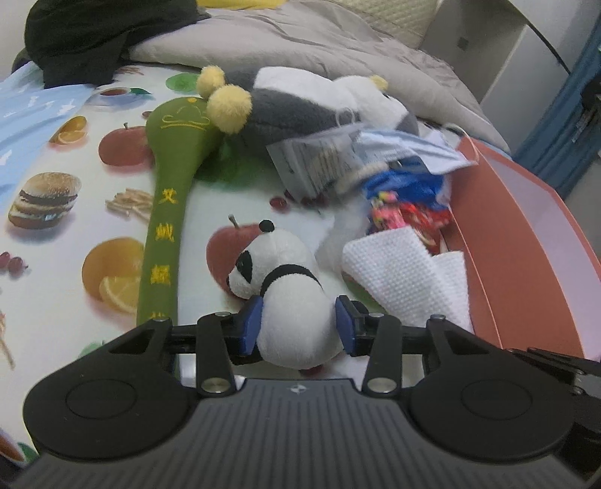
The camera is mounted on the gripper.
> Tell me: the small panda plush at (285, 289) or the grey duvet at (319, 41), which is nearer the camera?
small panda plush
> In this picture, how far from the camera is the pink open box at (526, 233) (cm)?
22.2
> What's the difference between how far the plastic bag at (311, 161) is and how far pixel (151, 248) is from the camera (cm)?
8.3
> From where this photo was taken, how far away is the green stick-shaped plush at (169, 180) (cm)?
23.4
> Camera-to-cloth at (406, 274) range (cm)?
21.7
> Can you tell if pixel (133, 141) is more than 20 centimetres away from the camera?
Yes.
